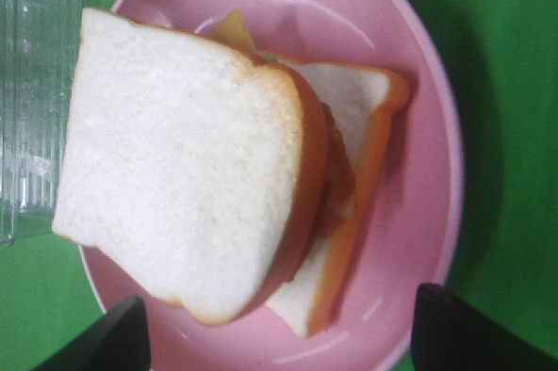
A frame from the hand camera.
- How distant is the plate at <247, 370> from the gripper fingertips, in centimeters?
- Measured from the fingertips, the plate at <247, 370> is 10.8 cm away.
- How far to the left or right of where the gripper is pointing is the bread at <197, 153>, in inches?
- I need to move sideways to line up with the bread at <197, 153>, and the move is 1.0 in to the left.
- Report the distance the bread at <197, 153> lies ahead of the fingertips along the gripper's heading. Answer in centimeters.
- In the gripper's forward direction, the gap from the tips to the bread at <197, 153> measures 6.9 cm.
